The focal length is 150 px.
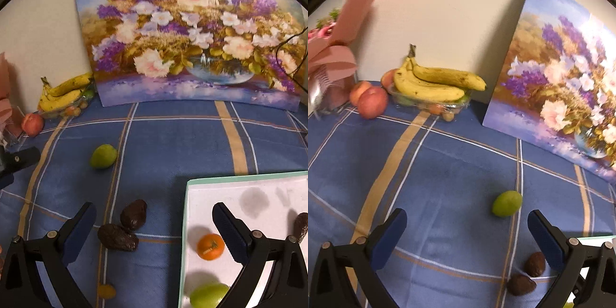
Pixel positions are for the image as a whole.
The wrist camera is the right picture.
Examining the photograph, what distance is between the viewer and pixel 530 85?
25.0cm

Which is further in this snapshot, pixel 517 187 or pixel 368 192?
pixel 517 187

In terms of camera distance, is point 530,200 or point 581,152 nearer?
point 530,200

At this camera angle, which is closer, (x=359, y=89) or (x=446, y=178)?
(x=446, y=178)

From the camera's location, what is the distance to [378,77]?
1.136 ft

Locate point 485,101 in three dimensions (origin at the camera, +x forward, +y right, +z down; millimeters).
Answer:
(388, 65, -149)

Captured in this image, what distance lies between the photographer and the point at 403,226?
91 mm

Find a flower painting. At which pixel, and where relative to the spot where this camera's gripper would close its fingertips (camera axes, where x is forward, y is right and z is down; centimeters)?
(570, 90), offset (9.9, 22.6, -18.9)

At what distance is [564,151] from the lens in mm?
316

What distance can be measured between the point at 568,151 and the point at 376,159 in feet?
1.473

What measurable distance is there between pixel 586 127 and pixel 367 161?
0.485 meters

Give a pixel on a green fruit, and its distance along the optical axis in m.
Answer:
(507, 204), 0.197 m

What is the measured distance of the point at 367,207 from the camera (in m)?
0.178

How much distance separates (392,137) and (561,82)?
362 millimetres

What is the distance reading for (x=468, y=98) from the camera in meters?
0.301

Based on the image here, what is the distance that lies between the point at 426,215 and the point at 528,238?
173mm

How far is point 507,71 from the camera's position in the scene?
0.802 ft

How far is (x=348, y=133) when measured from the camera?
9.86 inches

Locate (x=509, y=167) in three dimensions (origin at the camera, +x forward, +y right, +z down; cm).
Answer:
(27.2, 9.2, 2.6)

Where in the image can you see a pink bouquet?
(317,66)
